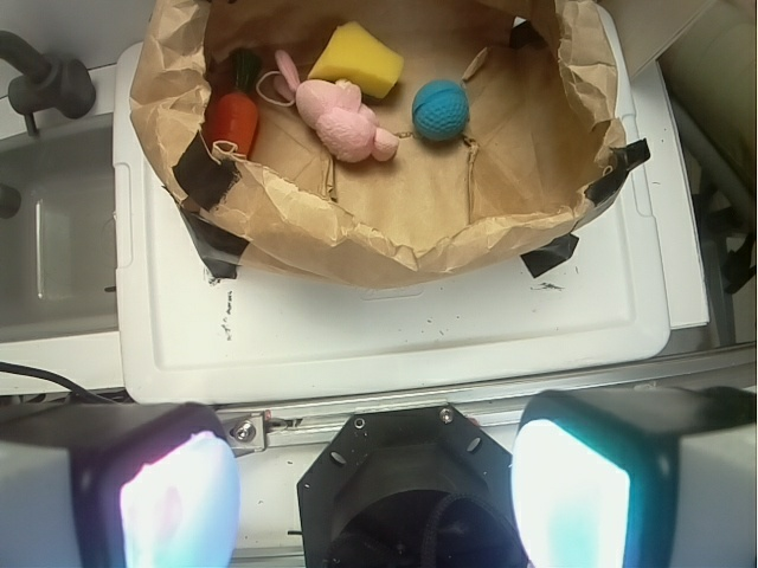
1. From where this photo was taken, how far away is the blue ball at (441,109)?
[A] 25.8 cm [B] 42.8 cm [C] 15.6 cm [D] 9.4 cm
[A] 25.8 cm
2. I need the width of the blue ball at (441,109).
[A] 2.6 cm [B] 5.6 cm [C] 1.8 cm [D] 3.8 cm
[D] 3.8 cm
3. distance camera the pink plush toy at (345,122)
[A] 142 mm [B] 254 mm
[B] 254 mm
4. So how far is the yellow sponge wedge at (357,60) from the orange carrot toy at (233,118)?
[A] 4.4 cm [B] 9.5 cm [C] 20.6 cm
[B] 9.5 cm
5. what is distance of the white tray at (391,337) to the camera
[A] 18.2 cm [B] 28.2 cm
[B] 28.2 cm
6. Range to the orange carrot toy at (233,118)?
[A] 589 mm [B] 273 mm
[B] 273 mm
